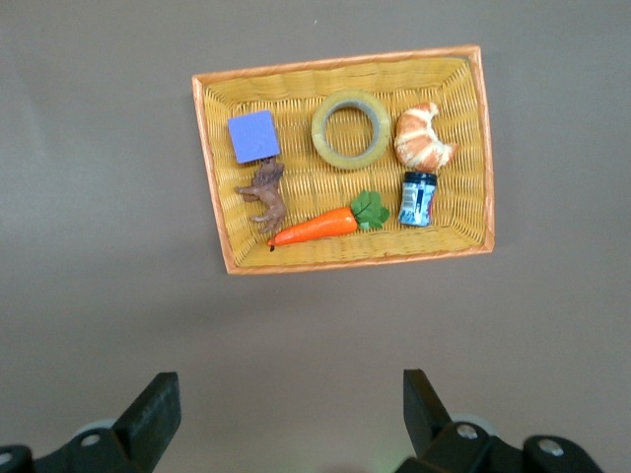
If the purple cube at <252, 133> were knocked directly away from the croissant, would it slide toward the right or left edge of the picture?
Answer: left
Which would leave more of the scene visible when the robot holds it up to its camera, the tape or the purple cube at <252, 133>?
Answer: the purple cube
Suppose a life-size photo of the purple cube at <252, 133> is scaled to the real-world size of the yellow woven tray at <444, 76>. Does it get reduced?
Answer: no
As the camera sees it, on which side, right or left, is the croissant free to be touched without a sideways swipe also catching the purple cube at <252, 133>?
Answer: right
